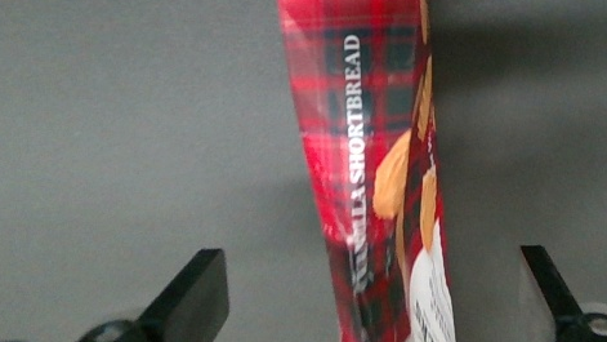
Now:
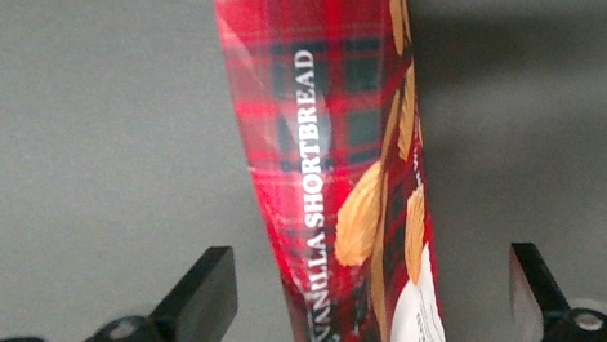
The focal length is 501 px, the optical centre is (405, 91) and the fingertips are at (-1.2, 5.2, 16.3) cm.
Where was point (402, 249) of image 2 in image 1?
[418, 219]
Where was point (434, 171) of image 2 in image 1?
[444, 162]
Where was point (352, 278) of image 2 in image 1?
[385, 229]
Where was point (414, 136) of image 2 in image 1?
[429, 120]
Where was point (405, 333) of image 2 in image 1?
[420, 292]
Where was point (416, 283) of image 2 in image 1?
[429, 251]
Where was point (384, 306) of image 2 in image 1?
[405, 263]
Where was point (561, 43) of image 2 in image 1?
[563, 43]
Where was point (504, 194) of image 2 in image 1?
[510, 187]
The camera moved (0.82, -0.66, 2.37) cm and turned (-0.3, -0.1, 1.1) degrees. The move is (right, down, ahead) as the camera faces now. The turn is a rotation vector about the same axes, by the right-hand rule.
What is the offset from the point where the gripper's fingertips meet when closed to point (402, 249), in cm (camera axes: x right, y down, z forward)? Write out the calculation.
Same point in image 1: (418, 219)
Lens distortion: small
Without the rotation = (418, 219) rotated by (0.3, 0.1, -1.1) degrees = (421, 216)
Disparity in y = 216 - 249 = -33 px
Pixels from centre = 216 - 91 = 125 px
Depth = (focal length * move down - pixels from centre * move ahead) / disparity = (501 * (-0.66) - 125 * 2.37) / (-33) = (-330.66 - 296.25) / (-33) = -626.91 / (-33) = 19.0 cm
Right of the camera = (x - centre x) * depth / focal length = (402 - 405) * 19.0 / 501 = -0.1 cm
Down from the camera = (y - centre y) * depth / focal length = (249 - 91) * 19.0 / 501 = 6.0 cm
Offset = (right, down, depth) - fingertips = (-0.1, 6.0, 19.0) - (-1.2, 5.2, 16.3) = (1.1, 0.8, 2.7) cm
Between the fingers? no
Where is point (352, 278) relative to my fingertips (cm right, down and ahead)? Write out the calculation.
Same point in image 1: (385, 229)
Lens distortion: small
Without the rotation = (385, 229) rotated by (0.3, 0.1, -1.1) degrees = (389, 227)
Disparity in y = 227 - 278 = -51 px
Pixels from centre = 227 - 91 = 136 px
Depth = (focal length * move down - pixels from centre * move ahead) / disparity = (501 * (-0.66) - 136 * 2.37) / (-51) = (-330.66 - 322.32) / (-51) = -652.98 / (-51) = 12.8 cm
Right of the camera = (x - centre x) * depth / focal length = (352 - 405) * 12.8 / 501 = -1.4 cm
Down from the camera = (y - centre y) * depth / focal length = (278 - 91) * 12.8 / 501 = 4.8 cm
Offset = (right, down, depth) - fingertips = (-1.4, 4.8, 12.8) - (-1.2, 5.2, 16.3) = (-0.2, -0.4, -3.5) cm
Between the fingers? maybe
